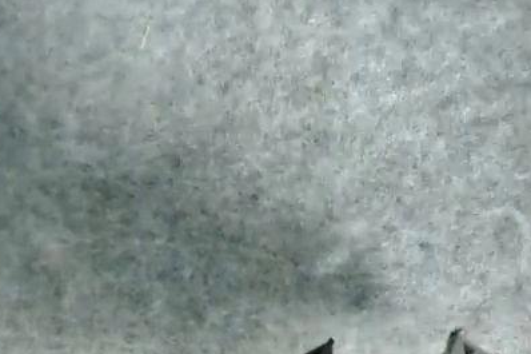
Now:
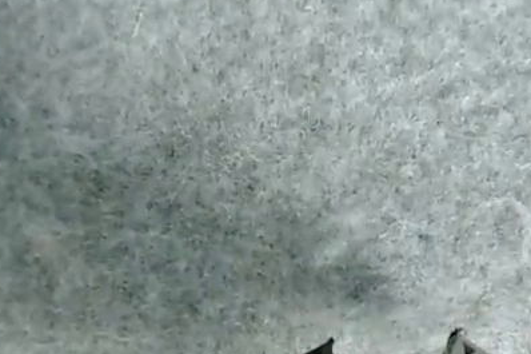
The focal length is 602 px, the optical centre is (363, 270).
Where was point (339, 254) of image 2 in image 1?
[341, 262]
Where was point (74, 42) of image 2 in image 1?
[82, 54]
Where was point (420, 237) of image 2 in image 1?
[421, 245]
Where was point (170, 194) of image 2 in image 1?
[175, 203]
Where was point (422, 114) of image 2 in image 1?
[423, 125]
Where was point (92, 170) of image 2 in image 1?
[99, 179]
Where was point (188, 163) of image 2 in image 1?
[194, 173]
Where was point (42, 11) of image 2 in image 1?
[51, 24]
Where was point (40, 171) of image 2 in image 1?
[49, 181]
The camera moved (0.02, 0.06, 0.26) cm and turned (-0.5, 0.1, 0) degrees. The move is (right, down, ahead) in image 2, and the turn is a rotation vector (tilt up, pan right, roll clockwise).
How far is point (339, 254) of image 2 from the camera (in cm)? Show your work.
Same point in image 1: (341, 262)
Lens distortion: small
Corrected for the turn = (341, 262) rotated by (0.5, -0.1, 0) degrees = (340, 257)
Parallax in y = 257 − 254 = 3 px, too small to triangulate
Depth ≈ 14.7 cm
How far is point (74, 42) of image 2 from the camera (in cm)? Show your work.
Same point in image 1: (82, 54)
Lens distortion: small
Corrected for the turn = (82, 54) rotated by (0.5, -0.1, 0) degrees = (80, 48)
Parallax in x = 80 − 74 = 6 px, too small to triangulate
Depth ≈ 14.4 cm
